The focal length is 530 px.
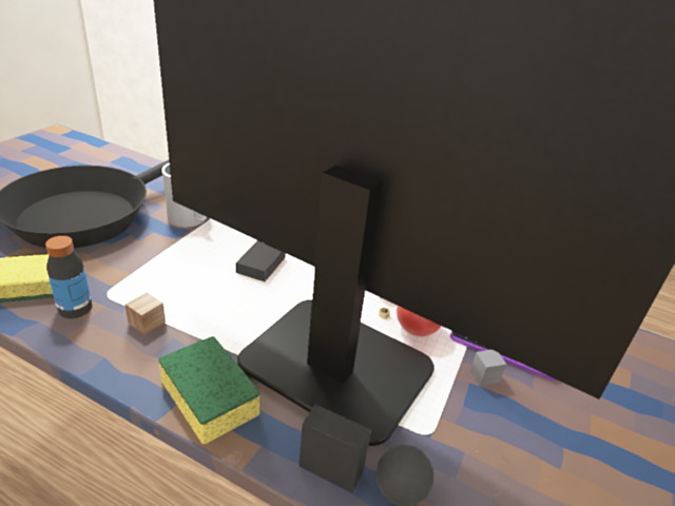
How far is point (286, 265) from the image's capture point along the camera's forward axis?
865 millimetres

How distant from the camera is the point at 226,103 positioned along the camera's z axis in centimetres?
59.1

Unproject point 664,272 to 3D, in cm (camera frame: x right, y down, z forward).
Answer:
(25.7, 1.5, 41.3)

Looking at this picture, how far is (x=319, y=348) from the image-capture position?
0.648 metres

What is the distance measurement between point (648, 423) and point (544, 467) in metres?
0.171

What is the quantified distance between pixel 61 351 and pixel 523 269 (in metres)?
0.565

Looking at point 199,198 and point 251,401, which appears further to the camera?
point 199,198

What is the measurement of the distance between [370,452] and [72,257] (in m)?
0.448

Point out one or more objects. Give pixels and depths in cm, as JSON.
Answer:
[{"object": "sponge", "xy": [209, 388], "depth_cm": 59.3}, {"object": "ball", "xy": [405, 474], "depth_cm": 51.1}, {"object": "box", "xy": [333, 447], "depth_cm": 52.2}, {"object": "monitor", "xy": [431, 177], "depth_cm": 48.9}]

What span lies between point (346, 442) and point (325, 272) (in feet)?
0.586

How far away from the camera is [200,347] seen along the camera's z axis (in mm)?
644

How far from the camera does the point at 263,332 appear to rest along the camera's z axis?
0.716 meters

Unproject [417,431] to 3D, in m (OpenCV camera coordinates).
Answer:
(0.093, 0.209, 0.617)

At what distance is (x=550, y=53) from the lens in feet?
1.279

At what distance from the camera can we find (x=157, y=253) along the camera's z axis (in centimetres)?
86.2

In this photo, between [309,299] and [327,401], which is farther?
[309,299]

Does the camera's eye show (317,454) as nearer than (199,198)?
Yes

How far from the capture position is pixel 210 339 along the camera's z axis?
0.656 metres
